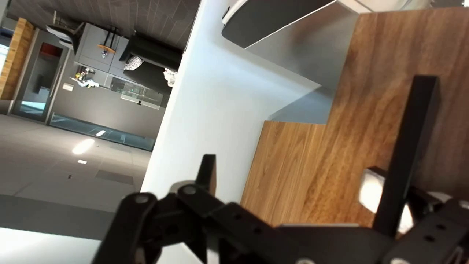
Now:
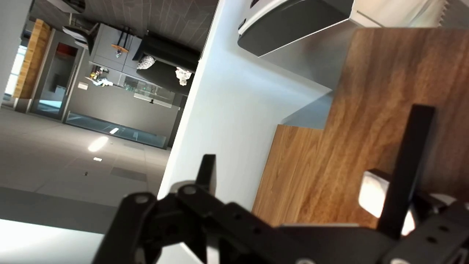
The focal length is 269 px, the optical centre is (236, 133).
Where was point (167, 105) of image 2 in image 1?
[155, 107]
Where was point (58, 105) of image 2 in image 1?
[42, 107]
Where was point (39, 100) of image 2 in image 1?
[22, 102]
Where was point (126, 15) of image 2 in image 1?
[113, 15]
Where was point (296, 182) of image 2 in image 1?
[284, 178]
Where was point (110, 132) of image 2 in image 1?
[96, 134]
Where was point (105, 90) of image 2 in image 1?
[91, 91]
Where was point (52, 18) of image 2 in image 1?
[36, 17]
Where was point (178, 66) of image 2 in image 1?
[166, 67]
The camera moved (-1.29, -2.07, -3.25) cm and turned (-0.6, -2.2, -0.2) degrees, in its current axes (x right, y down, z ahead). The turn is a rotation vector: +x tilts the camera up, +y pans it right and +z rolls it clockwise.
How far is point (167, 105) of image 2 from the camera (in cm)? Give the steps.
In image 1: (155, 107)
Lens distortion: small
Corrected for the turn = (155, 107) rotated by (0.6, 2.2, 0.2) degrees = (166, 104)
Parallax in x = 166 - 167 = -1 px, too small to triangulate
Estimated depth: about 677.6 cm
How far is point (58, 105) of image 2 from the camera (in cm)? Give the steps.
In image 1: (42, 107)
Lens distortion: small
Corrected for the turn = (42, 107) rotated by (0.6, 2.2, 0.2) degrees = (57, 104)
Parallax in x = 57 - 58 = -1 px, too small to triangulate
Estimated depth: about 664.2 cm
